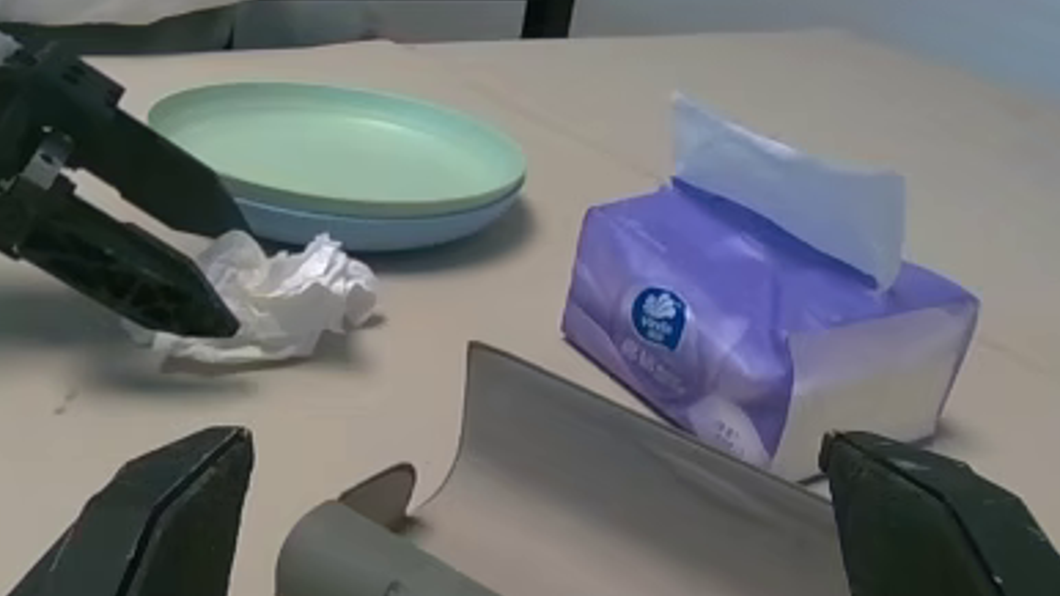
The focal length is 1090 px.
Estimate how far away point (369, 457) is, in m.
0.352
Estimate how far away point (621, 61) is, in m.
0.936
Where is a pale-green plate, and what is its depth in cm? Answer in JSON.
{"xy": [289, 146], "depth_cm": 56.7}
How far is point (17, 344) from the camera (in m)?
0.381
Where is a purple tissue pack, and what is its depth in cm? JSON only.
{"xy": [748, 333], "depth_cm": 36.1}
